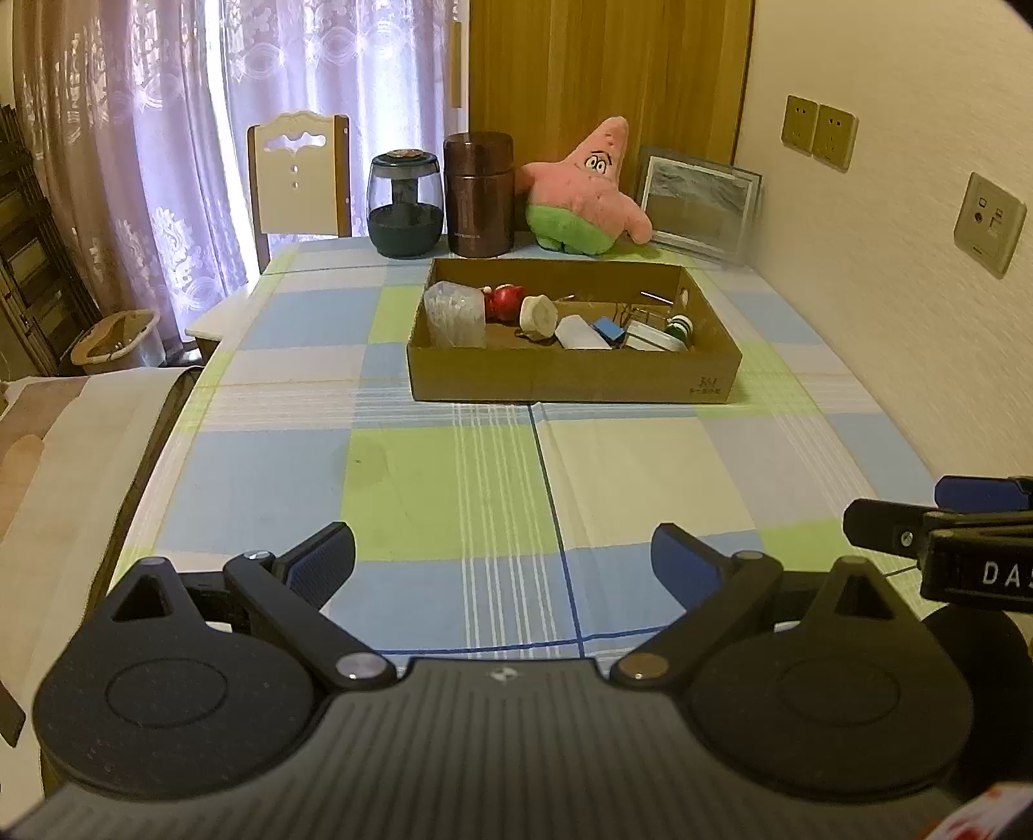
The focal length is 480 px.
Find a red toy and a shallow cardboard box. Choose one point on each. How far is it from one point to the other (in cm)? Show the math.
Red toy: at (503, 302), depth ≈ 56.1 cm
Shallow cardboard box: at (571, 382), depth ≈ 46.0 cm
Offset in the image plane ≈ 11.9 cm
Depth offset = 56.1 - 46.0 = 10.1 cm
Total distance = sqrt(offset in the image plane^2 + depth offset^2) = sqrt(11.9^2 + 10.1^2) = 15.6 cm
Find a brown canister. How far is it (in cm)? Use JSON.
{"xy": [478, 194], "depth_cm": 67.7}
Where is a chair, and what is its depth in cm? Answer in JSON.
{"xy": [297, 178], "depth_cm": 121.2}
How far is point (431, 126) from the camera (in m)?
1.385
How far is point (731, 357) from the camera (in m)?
0.444
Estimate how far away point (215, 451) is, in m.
0.410
